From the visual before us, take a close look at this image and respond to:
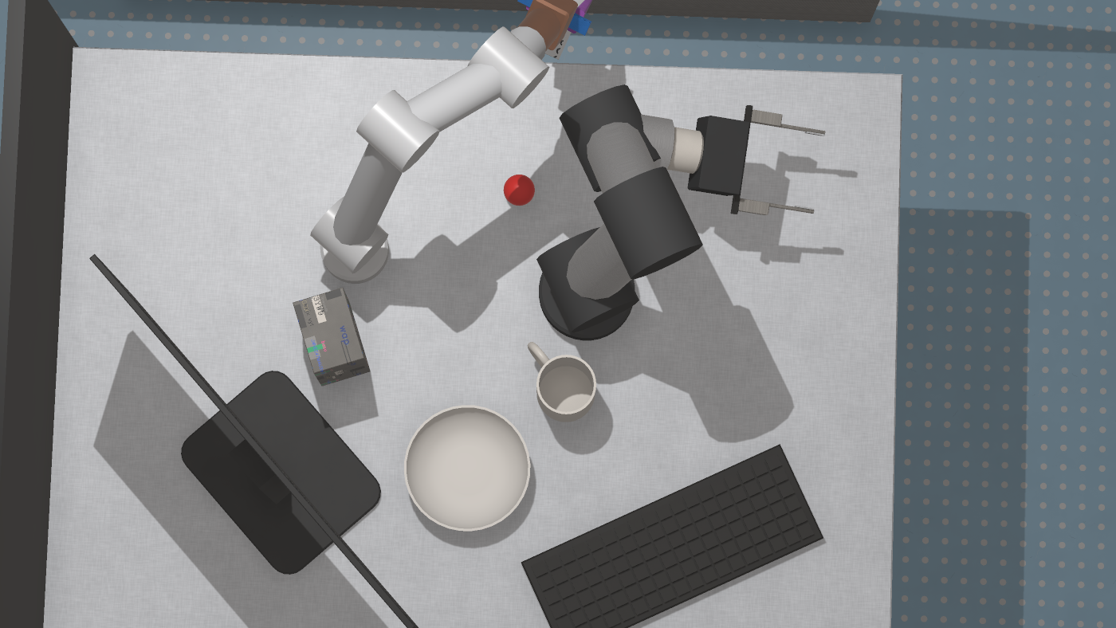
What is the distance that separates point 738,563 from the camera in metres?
4.332

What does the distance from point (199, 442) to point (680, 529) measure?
614 millimetres

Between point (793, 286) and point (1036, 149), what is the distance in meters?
0.777

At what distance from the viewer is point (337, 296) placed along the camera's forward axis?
423.4 centimetres

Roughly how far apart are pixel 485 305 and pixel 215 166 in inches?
15.28

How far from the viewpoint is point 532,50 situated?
4040 mm

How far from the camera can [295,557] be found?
4337 millimetres

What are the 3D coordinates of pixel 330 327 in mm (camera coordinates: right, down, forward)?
(-278, 17, 4229)

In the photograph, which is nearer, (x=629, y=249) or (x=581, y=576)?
(x=629, y=249)

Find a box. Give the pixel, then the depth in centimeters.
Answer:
[331, 336], 422.8 centimeters

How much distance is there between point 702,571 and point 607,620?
13.4 cm

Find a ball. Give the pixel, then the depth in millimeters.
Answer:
[519,190], 4366 millimeters

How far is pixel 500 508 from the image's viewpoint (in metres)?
4.336

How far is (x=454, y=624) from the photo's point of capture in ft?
14.231

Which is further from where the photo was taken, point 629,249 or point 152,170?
point 152,170

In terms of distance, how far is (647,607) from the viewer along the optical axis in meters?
4.327

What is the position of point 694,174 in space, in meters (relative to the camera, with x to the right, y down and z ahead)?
(0.168, -0.170, 4.244)

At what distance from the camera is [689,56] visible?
16.549 ft

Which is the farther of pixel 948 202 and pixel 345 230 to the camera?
pixel 948 202
